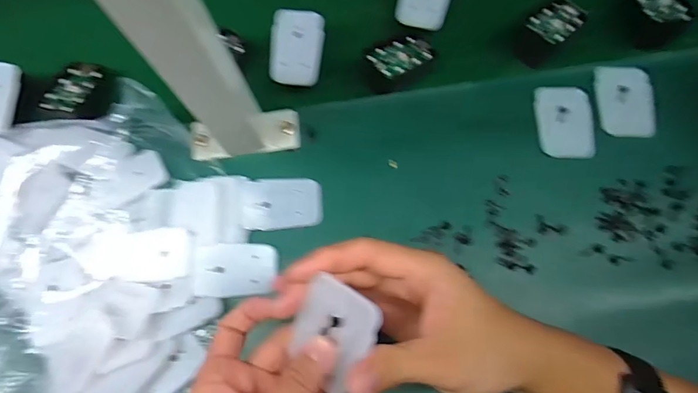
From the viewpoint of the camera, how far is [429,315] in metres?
0.251

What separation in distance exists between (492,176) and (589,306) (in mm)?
144

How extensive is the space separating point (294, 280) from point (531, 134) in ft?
0.918

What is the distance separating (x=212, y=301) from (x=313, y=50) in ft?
0.810

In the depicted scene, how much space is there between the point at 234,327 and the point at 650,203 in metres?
0.372

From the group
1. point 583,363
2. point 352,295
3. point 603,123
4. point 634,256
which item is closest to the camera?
point 352,295

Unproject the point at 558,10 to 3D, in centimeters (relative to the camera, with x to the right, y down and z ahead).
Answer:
(20.4, -18.1, 43.2)

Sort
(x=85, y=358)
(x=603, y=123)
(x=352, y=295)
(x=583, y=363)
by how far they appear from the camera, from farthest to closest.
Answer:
(x=603, y=123)
(x=85, y=358)
(x=583, y=363)
(x=352, y=295)

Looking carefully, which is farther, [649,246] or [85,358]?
[649,246]

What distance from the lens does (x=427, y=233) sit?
15.29 inches

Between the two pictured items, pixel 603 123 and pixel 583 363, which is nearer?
pixel 583 363

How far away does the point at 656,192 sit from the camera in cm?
39.9

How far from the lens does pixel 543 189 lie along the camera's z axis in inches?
15.33

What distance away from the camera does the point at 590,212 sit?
0.384m

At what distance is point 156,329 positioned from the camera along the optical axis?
358mm

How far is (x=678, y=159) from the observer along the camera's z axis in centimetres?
42.9

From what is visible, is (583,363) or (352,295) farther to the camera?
(583,363)

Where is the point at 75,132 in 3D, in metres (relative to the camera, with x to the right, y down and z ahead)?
(-0.261, -0.061, 0.424)

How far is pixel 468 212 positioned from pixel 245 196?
0.659 feet

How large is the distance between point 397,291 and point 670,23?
0.374 m

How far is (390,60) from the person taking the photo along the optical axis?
16.57 inches

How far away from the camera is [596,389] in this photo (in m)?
0.260

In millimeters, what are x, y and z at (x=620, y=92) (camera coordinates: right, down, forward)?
(258, -99, 421)
